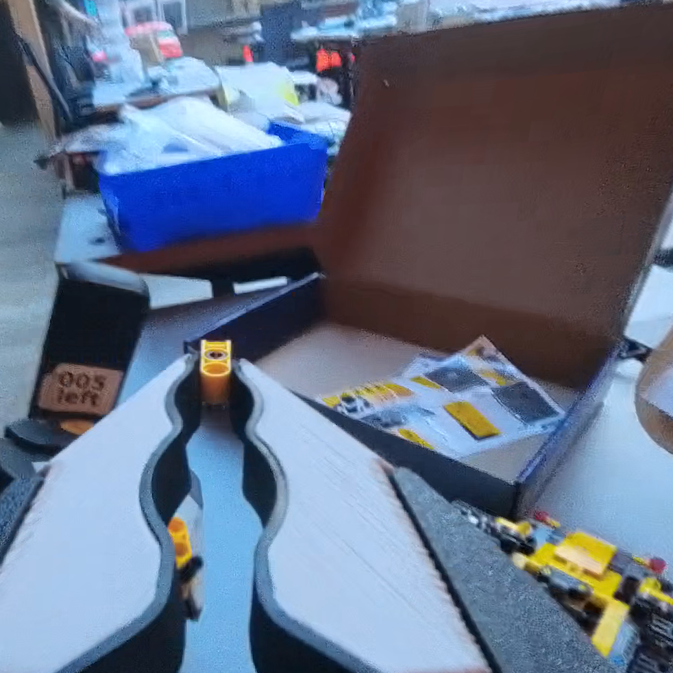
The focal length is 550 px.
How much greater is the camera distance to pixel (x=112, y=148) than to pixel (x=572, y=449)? 24.1 centimeters.
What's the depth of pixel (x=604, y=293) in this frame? 55.3 centimeters.
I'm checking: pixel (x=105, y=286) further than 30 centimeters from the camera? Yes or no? No.
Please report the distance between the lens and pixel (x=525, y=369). 59.2 centimeters.
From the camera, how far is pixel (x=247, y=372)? 12.5 centimeters.
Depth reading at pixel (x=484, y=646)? 6.8 centimeters.
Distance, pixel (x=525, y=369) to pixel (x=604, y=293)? 9.2 centimeters.
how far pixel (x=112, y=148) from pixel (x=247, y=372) 72.2 centimeters.
